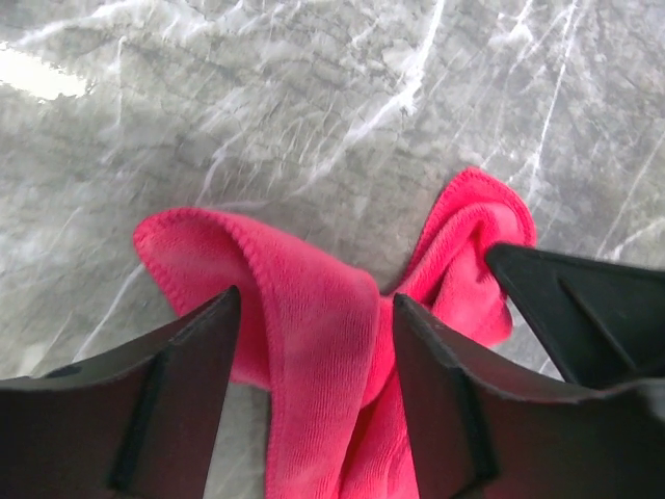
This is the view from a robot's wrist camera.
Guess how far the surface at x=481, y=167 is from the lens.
About 9.1 inches
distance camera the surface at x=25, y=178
About 5.0 inches
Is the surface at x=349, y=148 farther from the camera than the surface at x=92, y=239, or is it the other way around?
The surface at x=349, y=148
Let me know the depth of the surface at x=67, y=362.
About 5.8 inches
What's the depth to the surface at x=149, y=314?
About 6.2 inches
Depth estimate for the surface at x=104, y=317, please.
About 5.9 inches
